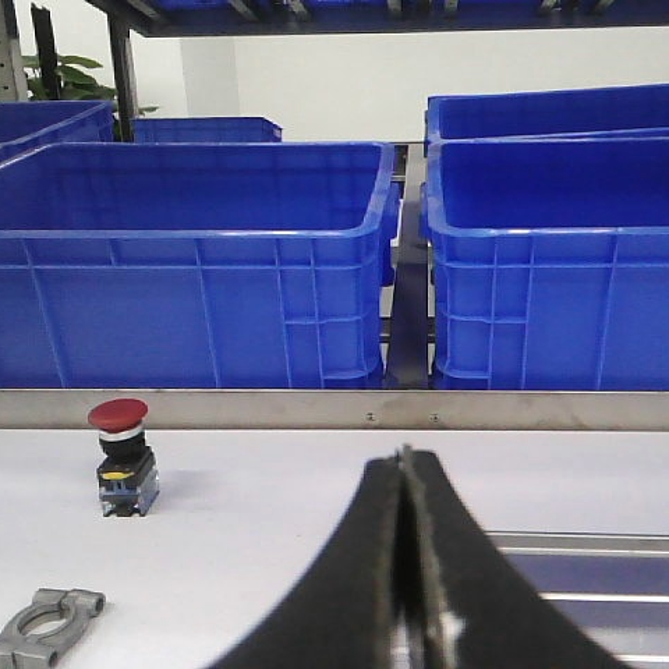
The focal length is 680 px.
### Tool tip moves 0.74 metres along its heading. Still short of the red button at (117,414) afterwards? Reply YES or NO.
NO

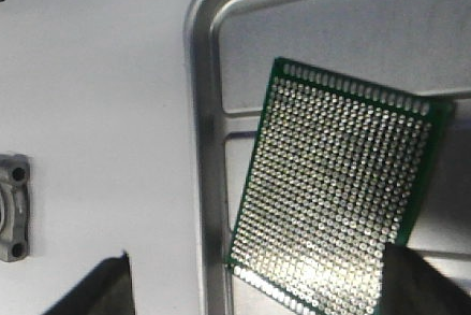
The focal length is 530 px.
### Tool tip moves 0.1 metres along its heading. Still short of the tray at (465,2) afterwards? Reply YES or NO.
NO

